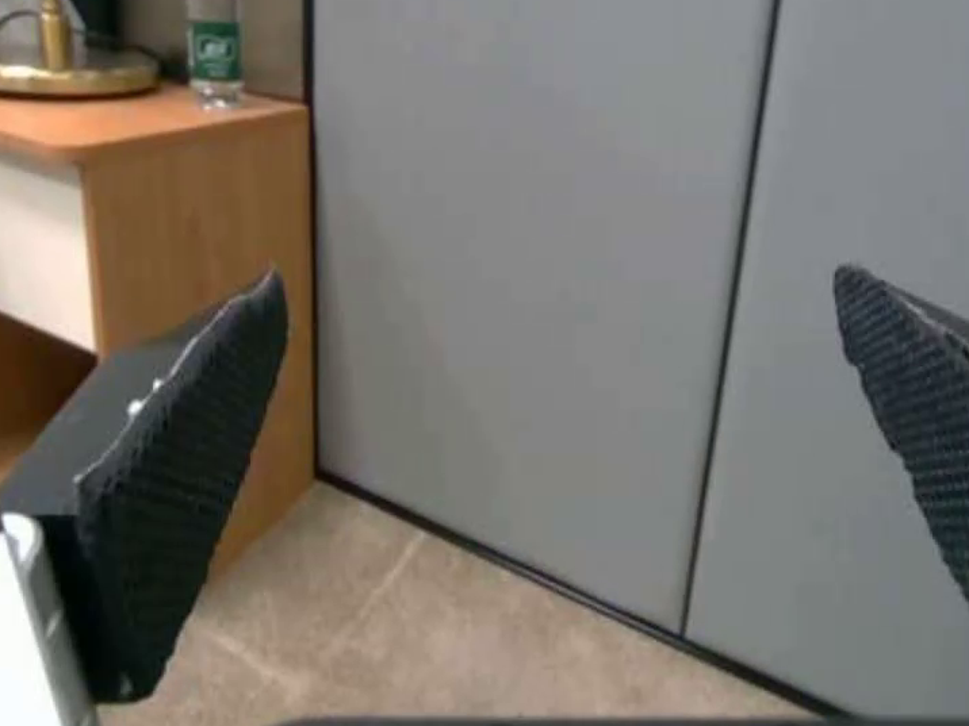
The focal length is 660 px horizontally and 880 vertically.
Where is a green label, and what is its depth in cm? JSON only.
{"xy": [214, 38], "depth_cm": 75.5}
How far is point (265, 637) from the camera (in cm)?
74.9
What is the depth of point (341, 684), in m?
0.71
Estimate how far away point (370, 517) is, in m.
0.93
